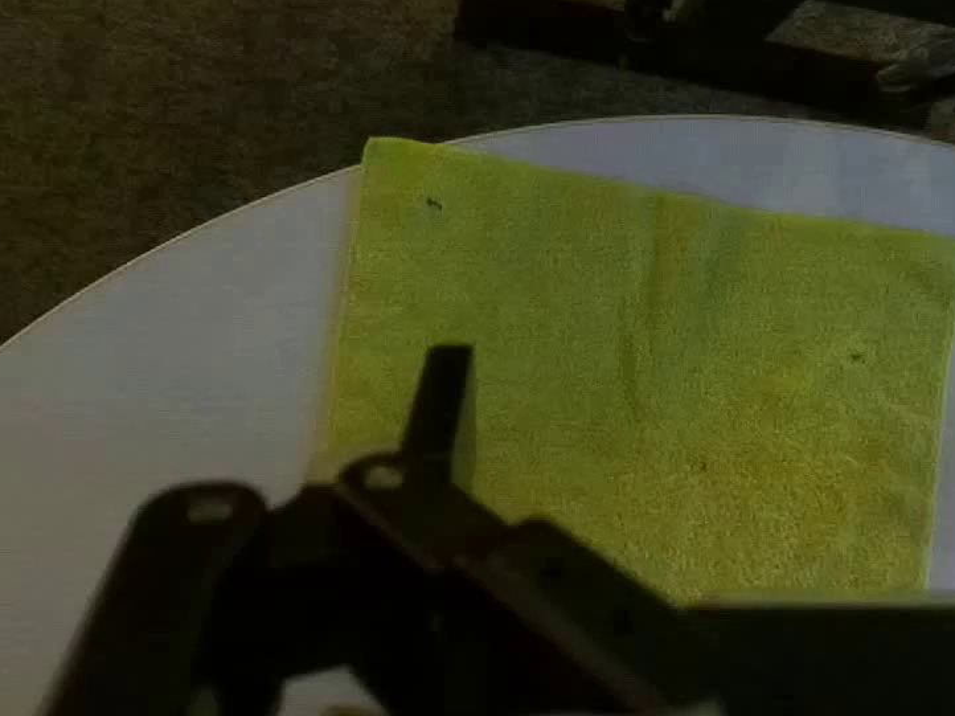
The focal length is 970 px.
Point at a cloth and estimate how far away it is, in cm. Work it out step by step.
Location: (712, 336)
Edges: (337, 333), (936, 441)
Span in pixels = sqrt((936 - 337)^2 + (441 - 333)^2) = 609 px
Actual span: about 35.9 cm
Distance = focal length * actual span / span in pixels = 970 * 35.9 / 609 = 57.2 cm
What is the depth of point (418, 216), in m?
0.575
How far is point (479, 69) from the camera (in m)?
1.332
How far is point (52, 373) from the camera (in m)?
0.594
